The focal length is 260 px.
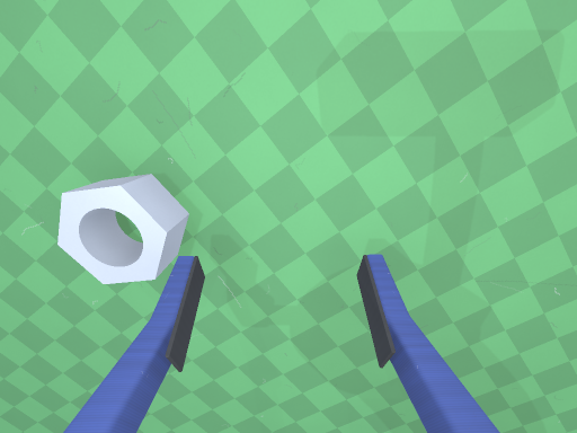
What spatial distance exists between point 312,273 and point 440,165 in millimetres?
70

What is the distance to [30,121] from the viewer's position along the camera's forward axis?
104mm

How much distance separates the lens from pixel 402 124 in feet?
0.32

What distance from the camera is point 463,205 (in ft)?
0.35

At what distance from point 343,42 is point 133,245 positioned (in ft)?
0.39

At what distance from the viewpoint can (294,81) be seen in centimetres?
9.4

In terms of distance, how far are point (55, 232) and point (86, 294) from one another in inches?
1.38

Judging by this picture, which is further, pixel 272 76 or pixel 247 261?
pixel 247 261

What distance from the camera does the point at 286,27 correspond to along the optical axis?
89 mm

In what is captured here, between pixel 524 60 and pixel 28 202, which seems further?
pixel 28 202

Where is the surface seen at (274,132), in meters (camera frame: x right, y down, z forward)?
(-0.005, -0.032, 0.101)

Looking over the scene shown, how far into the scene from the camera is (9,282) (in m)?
0.13

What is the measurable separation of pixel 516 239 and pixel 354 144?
0.08 meters

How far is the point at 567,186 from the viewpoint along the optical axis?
102mm

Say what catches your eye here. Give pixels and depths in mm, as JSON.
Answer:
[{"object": "nut", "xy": [109, 240], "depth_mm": 111}]

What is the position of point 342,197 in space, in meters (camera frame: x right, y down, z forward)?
(0.022, -0.008, 0.109)

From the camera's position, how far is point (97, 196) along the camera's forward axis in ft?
0.30

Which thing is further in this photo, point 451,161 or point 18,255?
point 18,255
